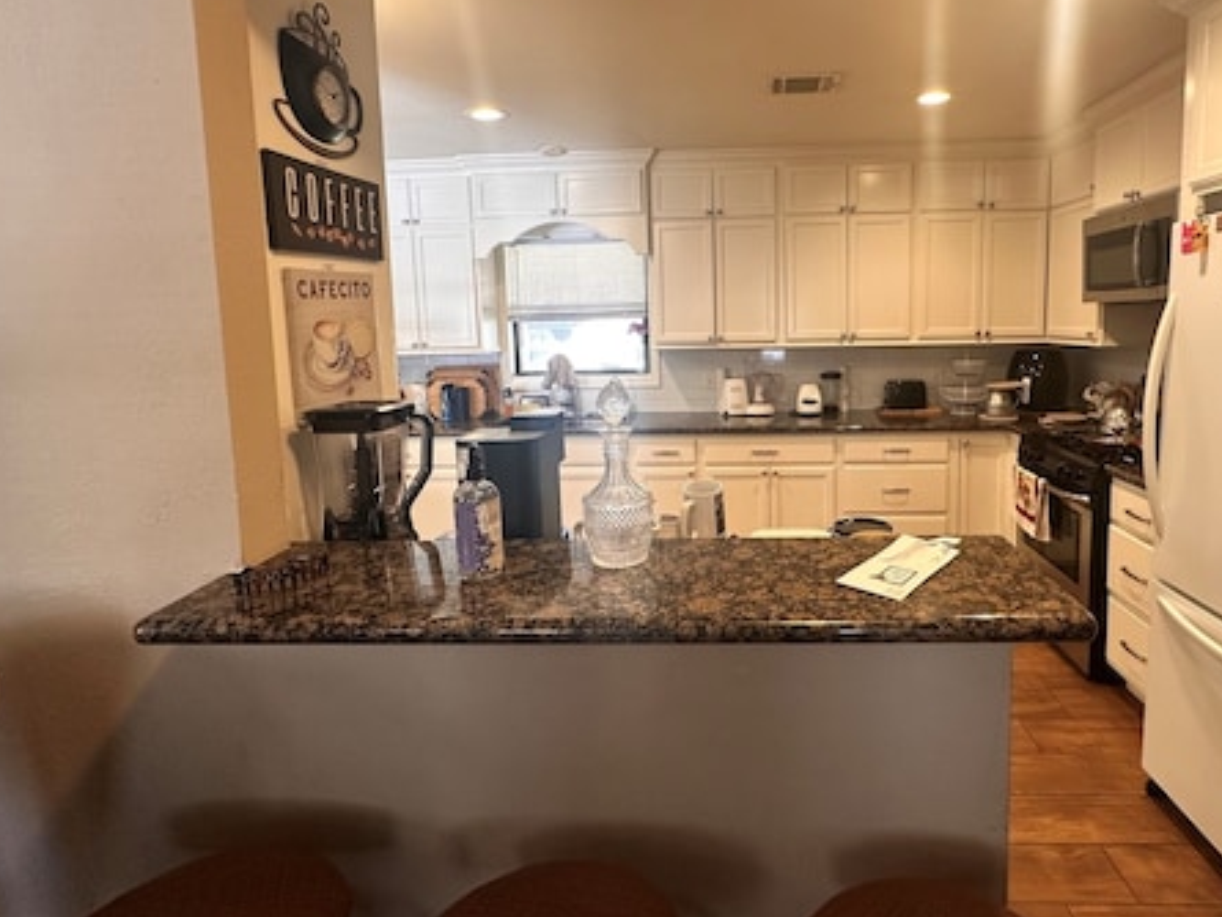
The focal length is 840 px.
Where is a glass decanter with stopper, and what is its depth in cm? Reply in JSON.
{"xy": [619, 492], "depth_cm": 128.3}
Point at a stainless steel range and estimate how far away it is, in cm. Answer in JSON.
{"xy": [1077, 520], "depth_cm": 272.2}
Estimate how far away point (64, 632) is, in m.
1.296
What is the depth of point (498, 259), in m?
4.019
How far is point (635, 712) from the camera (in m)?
1.254
